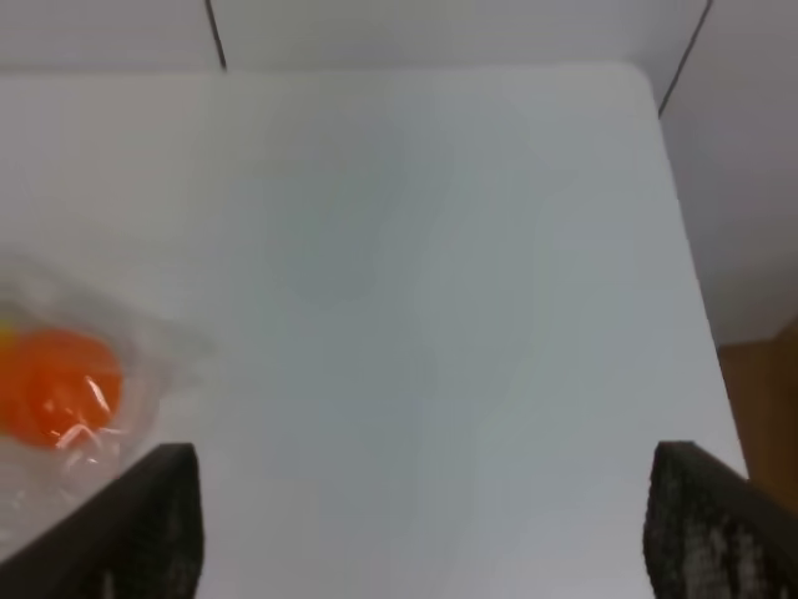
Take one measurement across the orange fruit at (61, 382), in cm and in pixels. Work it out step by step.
True span ~ 8.4 cm
Opposite edges: (61, 328), (61, 447)
Apparent span = 447 - 328 = 119 px
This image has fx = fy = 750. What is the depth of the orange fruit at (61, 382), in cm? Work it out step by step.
Distance from the camera = focal length * true span / apparent span = 750 * 8.4 / 119 = 52.9 cm
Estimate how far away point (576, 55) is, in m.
0.660
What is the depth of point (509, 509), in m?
0.495
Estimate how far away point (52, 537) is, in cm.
8.8
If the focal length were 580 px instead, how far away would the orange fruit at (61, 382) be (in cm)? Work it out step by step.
Distance from the camera = focal length * true span / apparent span = 580 * 8.4 / 119 = 40.9 cm
